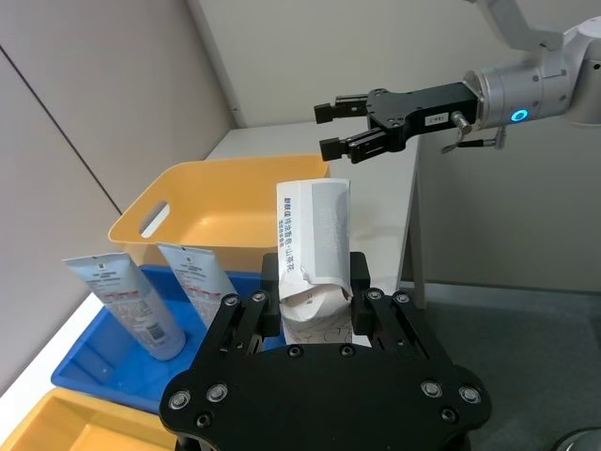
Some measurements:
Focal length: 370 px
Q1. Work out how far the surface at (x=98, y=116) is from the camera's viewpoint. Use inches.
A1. 22.7 inches

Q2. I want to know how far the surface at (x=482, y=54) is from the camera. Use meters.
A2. 0.703 meters

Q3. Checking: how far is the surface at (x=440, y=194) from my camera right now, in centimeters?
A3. 94.4 centimeters

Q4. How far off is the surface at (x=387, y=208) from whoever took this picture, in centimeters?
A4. 60.1 centimeters

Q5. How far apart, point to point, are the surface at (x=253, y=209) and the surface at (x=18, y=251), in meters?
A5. 0.322 meters

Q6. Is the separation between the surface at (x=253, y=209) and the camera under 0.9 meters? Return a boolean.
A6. true

